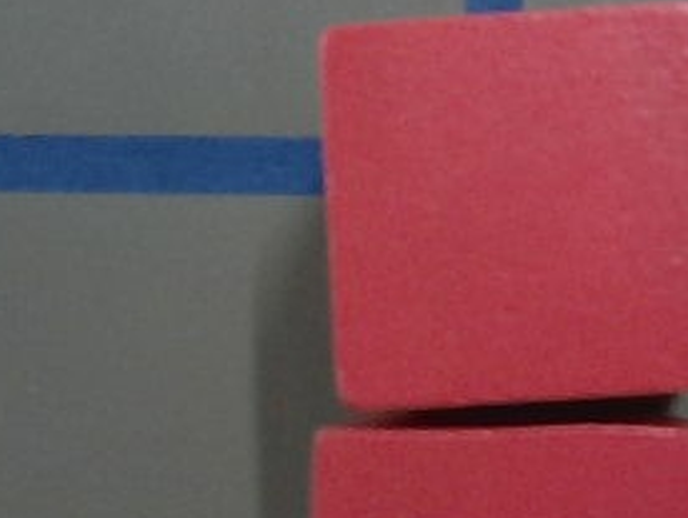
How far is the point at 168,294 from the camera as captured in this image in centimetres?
20.1

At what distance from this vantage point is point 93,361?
202 mm

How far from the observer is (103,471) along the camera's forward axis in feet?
0.658

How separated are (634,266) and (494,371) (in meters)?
0.022

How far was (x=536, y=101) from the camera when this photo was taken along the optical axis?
14.6 cm

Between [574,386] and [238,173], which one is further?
[238,173]

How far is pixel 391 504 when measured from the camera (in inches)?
5.69

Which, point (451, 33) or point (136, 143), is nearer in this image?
point (451, 33)

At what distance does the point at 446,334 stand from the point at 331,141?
29 millimetres

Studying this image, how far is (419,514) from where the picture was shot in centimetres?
14.4

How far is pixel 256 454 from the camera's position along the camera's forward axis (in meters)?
0.197

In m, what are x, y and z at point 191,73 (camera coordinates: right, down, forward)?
(-0.027, -0.033, 0.203)

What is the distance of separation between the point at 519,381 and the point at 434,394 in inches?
0.42

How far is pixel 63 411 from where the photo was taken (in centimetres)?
20.3

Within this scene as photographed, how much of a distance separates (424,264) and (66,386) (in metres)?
0.083

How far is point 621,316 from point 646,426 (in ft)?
0.045

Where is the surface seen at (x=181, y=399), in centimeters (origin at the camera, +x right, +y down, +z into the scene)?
(-2.7, 2.3, 19.9)

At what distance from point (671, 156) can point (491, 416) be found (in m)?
0.040

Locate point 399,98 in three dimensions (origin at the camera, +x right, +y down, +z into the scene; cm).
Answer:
(0.7, -2.1, 14.9)

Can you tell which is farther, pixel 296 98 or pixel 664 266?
pixel 296 98

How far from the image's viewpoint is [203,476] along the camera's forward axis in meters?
0.198
